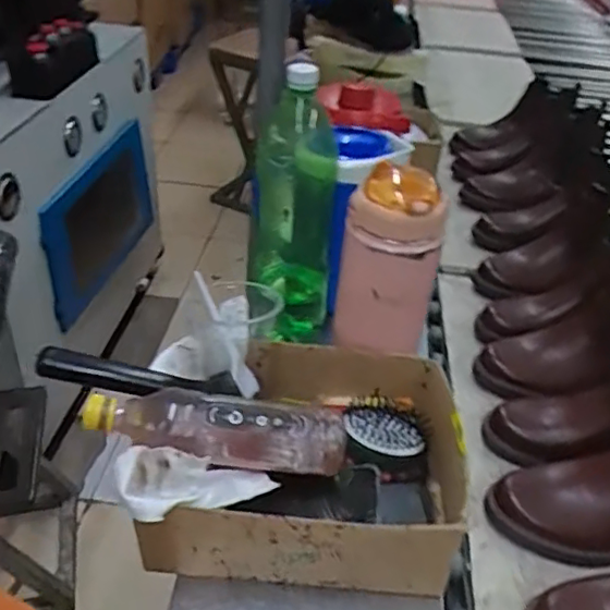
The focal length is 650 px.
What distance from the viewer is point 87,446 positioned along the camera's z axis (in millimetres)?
1510

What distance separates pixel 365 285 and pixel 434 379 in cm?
11.5

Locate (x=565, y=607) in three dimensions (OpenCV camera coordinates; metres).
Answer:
(0.229, 0.265, 0.565)

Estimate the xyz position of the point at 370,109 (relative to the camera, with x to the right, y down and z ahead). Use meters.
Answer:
(0.088, -0.262, 0.864)

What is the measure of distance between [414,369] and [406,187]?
0.180 m

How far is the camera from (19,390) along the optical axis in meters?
1.235

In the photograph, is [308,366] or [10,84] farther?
[10,84]

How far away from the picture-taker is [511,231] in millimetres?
1052

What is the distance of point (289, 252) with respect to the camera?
0.807m

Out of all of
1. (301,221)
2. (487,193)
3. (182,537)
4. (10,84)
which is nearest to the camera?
(182,537)

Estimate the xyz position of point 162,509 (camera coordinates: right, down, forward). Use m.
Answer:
(-0.106, 0.152, 0.481)

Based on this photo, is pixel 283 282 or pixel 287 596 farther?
pixel 283 282

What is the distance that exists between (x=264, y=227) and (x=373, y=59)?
33.18 inches

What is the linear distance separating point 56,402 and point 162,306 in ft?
2.074

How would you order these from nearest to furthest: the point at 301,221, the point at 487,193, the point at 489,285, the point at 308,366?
1. the point at 308,366
2. the point at 301,221
3. the point at 489,285
4. the point at 487,193

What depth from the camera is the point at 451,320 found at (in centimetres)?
92.5

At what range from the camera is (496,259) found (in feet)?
3.133

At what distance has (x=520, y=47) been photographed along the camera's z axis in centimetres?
191.5

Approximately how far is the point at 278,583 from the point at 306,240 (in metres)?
0.404

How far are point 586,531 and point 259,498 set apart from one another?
1.090 ft

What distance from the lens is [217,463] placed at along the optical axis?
1.805 ft

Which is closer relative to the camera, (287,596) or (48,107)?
(287,596)

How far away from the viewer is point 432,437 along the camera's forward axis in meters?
0.591
